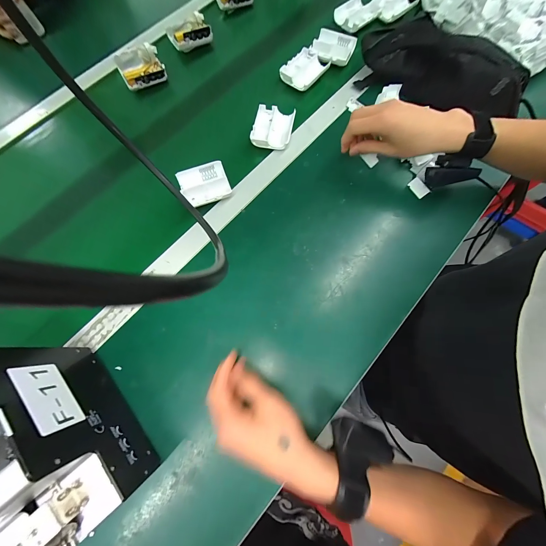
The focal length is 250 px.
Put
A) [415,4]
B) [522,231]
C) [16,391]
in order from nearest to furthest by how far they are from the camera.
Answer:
[16,391], [415,4], [522,231]

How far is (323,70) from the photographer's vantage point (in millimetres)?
468

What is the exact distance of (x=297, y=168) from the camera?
43.5cm

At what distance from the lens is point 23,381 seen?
23.0 centimetres

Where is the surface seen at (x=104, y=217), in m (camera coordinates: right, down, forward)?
(-0.362, -0.118, 0.531)

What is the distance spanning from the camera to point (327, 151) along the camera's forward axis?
43.9 cm

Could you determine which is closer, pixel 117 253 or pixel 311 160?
pixel 311 160

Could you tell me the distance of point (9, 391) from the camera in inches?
8.40

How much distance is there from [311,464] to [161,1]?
1.127 meters

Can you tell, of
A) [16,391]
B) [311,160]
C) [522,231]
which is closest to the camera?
[16,391]

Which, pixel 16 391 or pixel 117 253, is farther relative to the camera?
pixel 117 253

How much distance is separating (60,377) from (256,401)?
0.213 m

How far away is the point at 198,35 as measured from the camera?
0.502 metres

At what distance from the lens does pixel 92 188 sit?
48.1cm

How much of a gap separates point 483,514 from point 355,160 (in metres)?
0.484

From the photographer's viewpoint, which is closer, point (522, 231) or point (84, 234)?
point (84, 234)

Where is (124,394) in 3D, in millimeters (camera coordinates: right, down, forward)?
(-199, 162, 331)

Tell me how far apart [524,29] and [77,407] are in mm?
852

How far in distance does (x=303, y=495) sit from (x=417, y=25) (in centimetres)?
72.7

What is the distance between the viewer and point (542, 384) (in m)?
0.177

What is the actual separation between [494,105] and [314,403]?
21.40 inches

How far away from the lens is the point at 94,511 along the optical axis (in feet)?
0.752

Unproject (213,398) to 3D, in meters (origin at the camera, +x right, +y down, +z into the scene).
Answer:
(-0.066, 0.139, 0.274)
